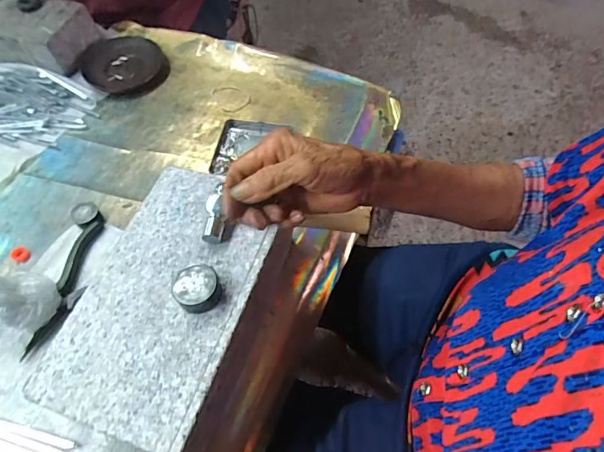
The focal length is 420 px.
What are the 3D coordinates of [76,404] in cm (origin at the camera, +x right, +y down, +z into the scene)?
(-17.3, 13.7, 32.5)

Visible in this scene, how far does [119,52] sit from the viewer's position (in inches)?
26.67

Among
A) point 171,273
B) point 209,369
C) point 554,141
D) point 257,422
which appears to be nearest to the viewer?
point 209,369

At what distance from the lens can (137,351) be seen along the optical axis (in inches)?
13.59

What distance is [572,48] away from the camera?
4.837 feet

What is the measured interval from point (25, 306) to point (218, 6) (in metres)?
0.746

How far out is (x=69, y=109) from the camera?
62.3 cm

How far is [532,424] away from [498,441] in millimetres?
30

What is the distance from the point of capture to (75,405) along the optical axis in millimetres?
324

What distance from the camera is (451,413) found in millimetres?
324

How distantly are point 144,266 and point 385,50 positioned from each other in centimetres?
135.4

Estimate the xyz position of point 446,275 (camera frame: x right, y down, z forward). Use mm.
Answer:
(169, 59, 496)

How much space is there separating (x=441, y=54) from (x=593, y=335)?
1441mm

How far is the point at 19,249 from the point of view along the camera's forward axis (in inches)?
19.59

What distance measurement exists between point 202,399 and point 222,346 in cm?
4.1

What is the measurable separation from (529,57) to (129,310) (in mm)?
1562

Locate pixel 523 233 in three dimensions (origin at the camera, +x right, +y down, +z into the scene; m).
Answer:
(0.212, 0.007, 0.405)

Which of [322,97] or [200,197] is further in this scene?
[322,97]

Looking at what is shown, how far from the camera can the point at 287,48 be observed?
58.71 inches

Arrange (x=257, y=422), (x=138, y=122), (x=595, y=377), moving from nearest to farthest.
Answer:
(x=595, y=377) < (x=257, y=422) < (x=138, y=122)

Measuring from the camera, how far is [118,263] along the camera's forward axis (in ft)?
1.277

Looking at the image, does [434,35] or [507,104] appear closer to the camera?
[507,104]
